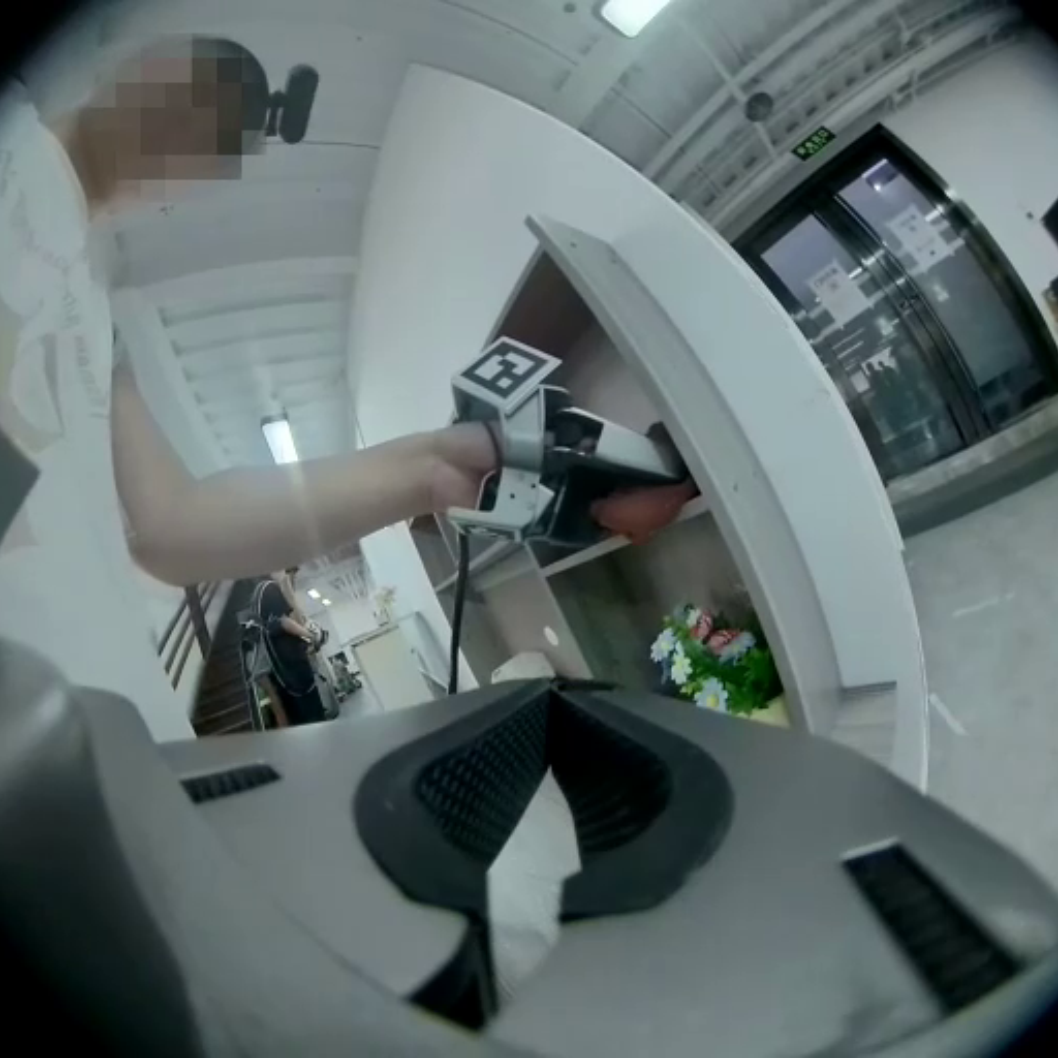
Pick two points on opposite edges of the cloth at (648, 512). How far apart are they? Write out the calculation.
True span ≈ 6.9 cm
Endpoints: (597, 523), (684, 506)
Span in pixels = √((684 − 597)² + (523 − 506)²) = 89 px
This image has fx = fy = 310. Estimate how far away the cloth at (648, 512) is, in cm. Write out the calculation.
Distance = focal length × true span / span in pixels = 310 × 6.9 / 89 = 24.0 cm
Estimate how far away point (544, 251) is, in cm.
24.5
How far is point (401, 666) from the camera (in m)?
1.652
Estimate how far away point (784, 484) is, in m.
0.276
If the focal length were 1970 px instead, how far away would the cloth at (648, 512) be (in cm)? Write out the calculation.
Distance = focal length × true span / span in pixels = 1970 × 6.9 / 89 = 152.7 cm
